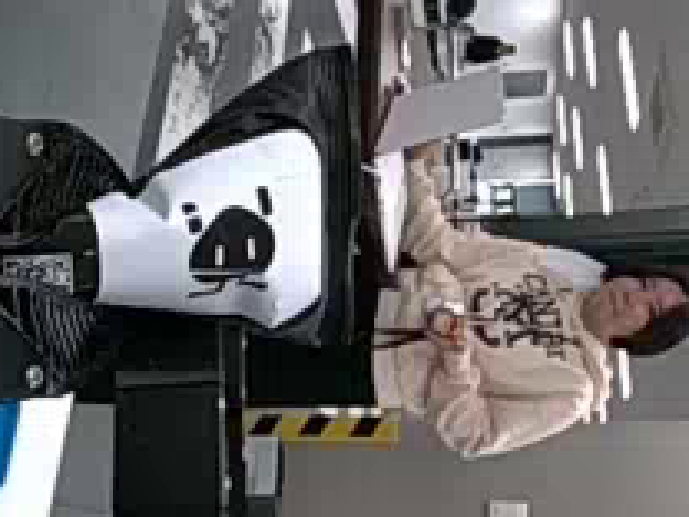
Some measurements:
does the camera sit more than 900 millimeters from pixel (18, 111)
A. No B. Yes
B. Yes

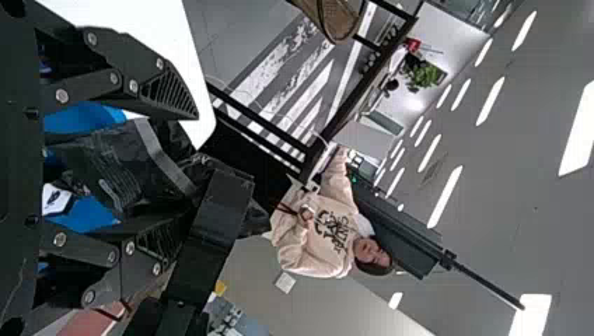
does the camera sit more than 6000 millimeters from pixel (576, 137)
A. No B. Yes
A. No

